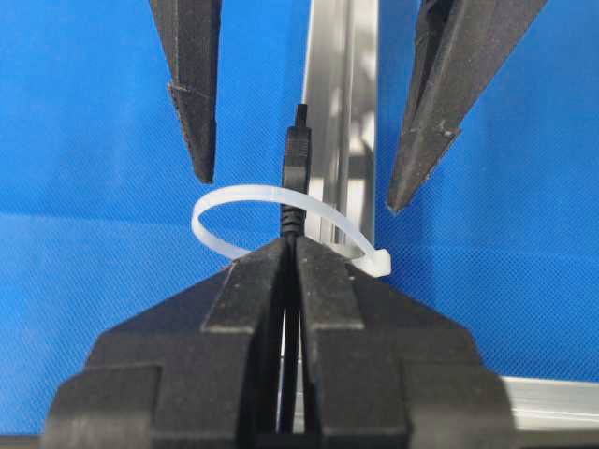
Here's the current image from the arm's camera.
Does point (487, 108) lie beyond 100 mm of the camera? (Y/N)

Y

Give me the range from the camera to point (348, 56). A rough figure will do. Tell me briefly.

253 mm, roughly.

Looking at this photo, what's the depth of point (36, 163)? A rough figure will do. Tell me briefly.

Maybe 254 mm.

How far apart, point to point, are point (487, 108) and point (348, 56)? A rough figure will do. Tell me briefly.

Looks like 68 mm.

